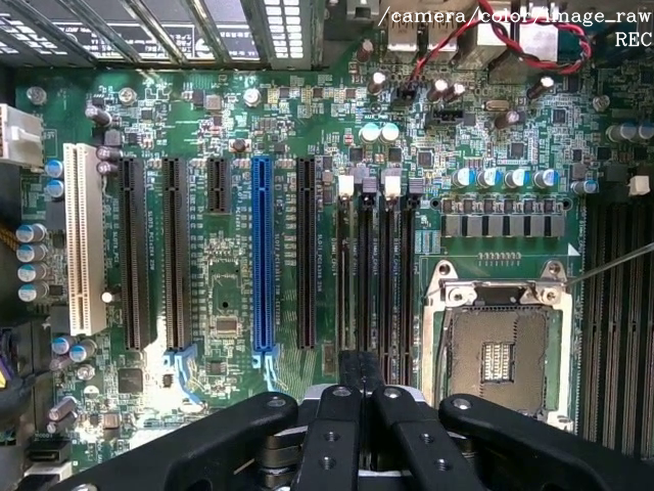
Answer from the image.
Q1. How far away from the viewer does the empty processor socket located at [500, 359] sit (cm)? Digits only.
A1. 20.4

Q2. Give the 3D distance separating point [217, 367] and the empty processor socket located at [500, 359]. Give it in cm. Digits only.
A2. 14.3

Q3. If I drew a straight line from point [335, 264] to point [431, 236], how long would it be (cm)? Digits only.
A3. 5.0

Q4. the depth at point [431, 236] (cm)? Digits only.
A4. 20.0

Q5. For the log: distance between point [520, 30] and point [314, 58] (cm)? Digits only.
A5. 8.9

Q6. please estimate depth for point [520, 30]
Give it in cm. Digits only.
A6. 16.7

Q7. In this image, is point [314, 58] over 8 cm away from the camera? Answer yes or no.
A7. yes

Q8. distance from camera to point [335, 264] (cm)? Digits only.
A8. 19.9

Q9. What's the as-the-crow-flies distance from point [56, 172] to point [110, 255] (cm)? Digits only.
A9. 4.4

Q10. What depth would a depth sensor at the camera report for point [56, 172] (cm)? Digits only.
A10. 18.4

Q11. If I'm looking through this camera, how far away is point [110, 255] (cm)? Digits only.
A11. 19.5

